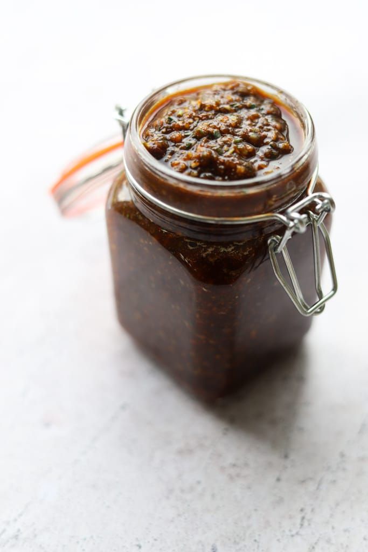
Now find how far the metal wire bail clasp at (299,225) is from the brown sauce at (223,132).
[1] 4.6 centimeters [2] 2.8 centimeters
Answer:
[1] 4.6 centimeters
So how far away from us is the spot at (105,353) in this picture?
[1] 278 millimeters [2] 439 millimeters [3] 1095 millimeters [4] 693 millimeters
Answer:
[2] 439 millimeters
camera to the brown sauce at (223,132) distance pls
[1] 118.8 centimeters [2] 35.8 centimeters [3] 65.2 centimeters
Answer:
[2] 35.8 centimeters
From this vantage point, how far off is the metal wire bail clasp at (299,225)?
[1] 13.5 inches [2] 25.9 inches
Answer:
[1] 13.5 inches
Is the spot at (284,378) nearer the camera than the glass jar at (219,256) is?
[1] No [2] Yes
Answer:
[1] No
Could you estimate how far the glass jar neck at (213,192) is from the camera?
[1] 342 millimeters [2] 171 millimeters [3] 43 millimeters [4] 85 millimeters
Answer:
[1] 342 millimeters
